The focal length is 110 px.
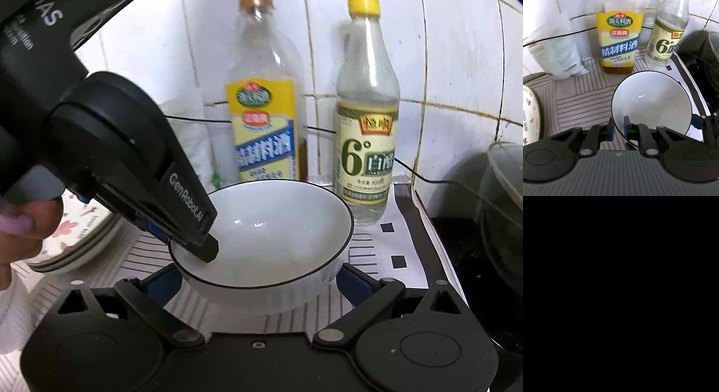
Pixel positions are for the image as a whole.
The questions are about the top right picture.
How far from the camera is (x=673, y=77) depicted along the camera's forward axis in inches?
11.02

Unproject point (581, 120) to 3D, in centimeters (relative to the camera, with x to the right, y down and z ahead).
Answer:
(-8.2, 4.7, 22.7)

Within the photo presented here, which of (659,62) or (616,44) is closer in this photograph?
(616,44)

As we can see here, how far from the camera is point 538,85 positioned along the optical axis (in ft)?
0.827

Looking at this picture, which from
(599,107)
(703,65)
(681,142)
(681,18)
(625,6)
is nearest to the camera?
(681,142)

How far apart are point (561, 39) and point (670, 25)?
7.78 inches

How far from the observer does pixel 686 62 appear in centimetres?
35.4

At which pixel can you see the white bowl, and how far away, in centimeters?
(651, 103), 18.4 centimeters

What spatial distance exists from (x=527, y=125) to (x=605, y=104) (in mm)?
192

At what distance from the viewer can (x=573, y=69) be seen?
0.228m

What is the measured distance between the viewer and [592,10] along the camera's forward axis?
0.167 metres

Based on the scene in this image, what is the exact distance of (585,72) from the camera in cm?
26.4

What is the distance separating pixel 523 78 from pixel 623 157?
34.9 cm

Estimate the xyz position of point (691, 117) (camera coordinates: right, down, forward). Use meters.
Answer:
(0.102, 0.028, 0.143)

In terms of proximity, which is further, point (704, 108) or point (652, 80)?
point (704, 108)

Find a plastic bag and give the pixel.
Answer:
(556, 51)

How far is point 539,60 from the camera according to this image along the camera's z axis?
17.8cm

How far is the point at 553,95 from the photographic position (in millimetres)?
243

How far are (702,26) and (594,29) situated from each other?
13.77 inches
